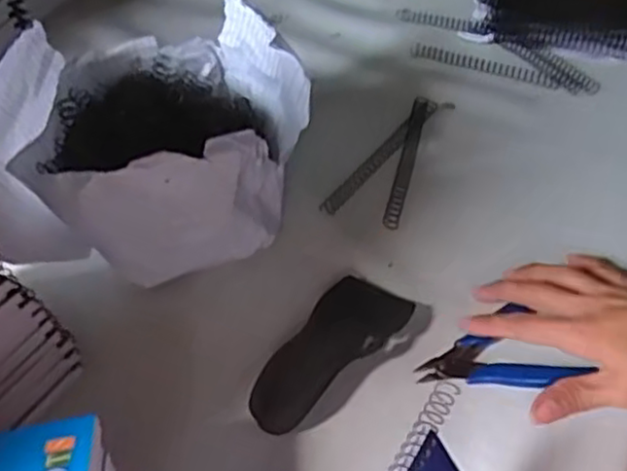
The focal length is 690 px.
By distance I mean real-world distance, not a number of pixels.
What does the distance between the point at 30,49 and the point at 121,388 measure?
0.253 metres

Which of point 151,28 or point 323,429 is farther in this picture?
point 151,28

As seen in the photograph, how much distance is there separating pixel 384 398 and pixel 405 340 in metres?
0.043

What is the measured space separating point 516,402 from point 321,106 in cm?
33.3

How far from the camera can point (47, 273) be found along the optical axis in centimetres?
50.1

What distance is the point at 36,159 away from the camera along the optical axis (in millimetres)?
517

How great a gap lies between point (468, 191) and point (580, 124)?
0.129 meters

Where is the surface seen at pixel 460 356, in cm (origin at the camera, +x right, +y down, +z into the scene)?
(9.3, 7.7, 42.8)

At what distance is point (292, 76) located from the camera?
20.65 inches

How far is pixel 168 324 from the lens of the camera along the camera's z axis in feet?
1.691

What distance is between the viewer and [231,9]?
1.856ft

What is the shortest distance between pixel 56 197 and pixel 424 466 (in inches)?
12.08

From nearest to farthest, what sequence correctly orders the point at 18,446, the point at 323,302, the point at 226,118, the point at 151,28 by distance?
the point at 18,446 < the point at 323,302 < the point at 226,118 < the point at 151,28

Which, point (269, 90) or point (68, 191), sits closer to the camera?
point (68, 191)

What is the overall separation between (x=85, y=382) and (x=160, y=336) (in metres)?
0.057

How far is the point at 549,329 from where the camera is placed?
399 millimetres

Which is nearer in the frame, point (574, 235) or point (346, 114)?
point (574, 235)

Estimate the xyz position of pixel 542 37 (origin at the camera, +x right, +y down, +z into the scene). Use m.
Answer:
(0.224, -0.194, 0.652)

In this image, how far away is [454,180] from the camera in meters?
0.544

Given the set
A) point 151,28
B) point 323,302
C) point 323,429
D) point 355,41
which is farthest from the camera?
point 151,28

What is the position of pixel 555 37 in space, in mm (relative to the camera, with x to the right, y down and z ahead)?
(235, -193, 649)

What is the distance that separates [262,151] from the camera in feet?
1.584

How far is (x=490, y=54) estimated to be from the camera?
2.115 feet
